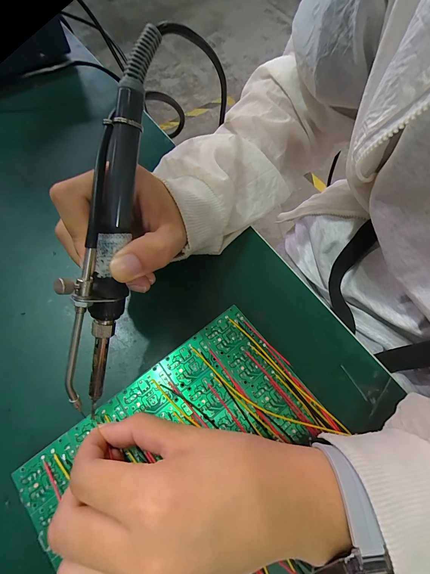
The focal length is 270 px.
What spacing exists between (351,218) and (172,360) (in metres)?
0.259

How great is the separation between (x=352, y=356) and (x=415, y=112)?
16.4 centimetres

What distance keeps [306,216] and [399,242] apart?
137 millimetres

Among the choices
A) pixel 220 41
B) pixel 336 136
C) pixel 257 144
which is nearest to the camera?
pixel 257 144

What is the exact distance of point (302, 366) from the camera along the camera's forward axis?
0.692 feet

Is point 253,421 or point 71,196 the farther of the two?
point 253,421

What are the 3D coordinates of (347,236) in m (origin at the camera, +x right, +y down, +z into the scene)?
(0.148, -0.056, 0.306)

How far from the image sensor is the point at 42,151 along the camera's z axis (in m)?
0.321

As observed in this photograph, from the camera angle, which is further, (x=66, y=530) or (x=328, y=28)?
(x=328, y=28)

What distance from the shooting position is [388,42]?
168 millimetres

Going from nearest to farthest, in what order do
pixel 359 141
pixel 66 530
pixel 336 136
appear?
pixel 66 530 < pixel 359 141 < pixel 336 136

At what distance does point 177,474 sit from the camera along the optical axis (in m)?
0.119

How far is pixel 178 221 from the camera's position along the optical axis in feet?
0.579

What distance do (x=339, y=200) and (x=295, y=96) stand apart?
0.130 meters

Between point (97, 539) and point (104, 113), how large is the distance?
0.371 m

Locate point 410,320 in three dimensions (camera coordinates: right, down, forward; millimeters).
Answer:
(191, 33, 268)

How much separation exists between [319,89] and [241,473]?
0.285 m

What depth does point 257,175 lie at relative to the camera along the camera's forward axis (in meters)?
0.244

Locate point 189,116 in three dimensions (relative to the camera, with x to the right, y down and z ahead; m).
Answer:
(-0.119, -0.784, 1.262)

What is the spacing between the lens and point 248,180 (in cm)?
24.1

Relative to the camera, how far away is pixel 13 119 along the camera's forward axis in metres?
0.291

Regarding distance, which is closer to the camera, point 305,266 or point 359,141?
point 359,141

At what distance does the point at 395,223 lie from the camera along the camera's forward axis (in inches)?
9.55
